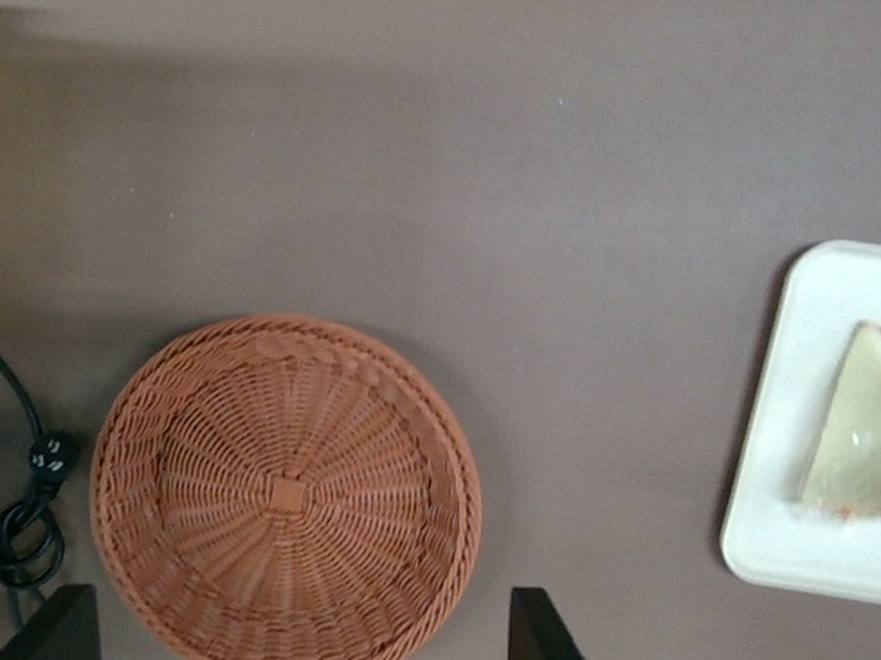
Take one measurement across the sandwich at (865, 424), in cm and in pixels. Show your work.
Physical size ≈ 15.0 cm
Opposite edges: (865, 323), (865, 516)
Apparent size = 516 - 323 = 193 px
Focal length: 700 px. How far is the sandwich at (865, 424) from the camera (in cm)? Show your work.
Distance = focal length × physical size / apparent size = 700 × 15.0 / 193 = 54.4 cm
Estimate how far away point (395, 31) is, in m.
0.501
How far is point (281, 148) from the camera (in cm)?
52.1
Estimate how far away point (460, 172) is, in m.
0.515
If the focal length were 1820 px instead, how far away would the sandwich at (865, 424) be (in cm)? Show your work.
Distance = focal length × physical size / apparent size = 1820 × 15.0 / 193 = 141.5 cm
